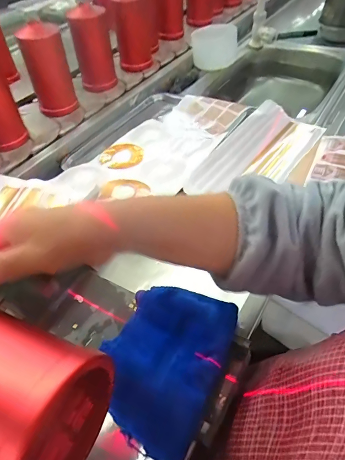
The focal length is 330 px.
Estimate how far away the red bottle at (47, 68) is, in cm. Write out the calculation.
Endpoints: (33, 21), (64, 115)
Actual size ≈ 21.8 cm
Size in the image = √((64 - 33)² + (115 - 21)²) = 99 px
Depth = focal length × actual size / size in the image = 330 × 21.8 / 99 = 72.7 cm
